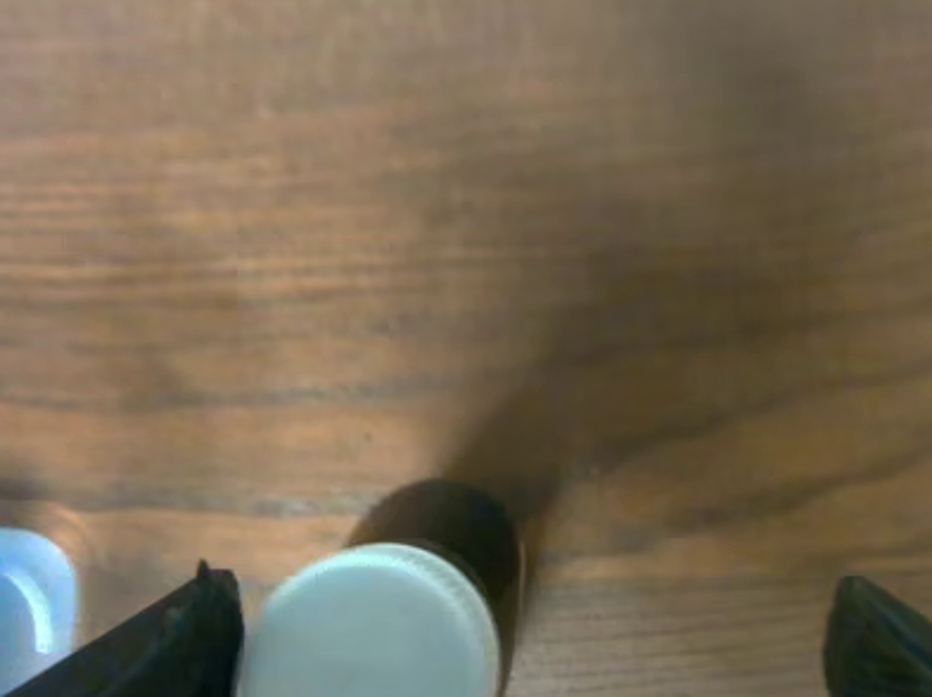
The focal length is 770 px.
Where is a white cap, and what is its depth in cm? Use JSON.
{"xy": [368, 667], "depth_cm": 8.8}
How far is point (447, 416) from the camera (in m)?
0.205
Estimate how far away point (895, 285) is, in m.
0.212
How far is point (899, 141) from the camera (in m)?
0.221
